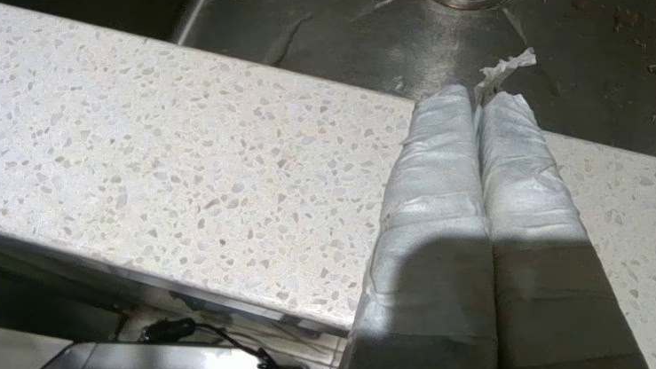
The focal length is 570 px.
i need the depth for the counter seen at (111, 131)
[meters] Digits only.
0.254
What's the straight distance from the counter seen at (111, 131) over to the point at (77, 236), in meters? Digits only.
0.045
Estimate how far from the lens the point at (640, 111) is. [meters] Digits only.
0.450
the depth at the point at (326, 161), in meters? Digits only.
0.241
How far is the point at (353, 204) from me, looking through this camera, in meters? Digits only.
0.232
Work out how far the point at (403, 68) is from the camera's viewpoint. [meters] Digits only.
0.503
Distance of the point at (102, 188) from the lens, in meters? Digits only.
0.245
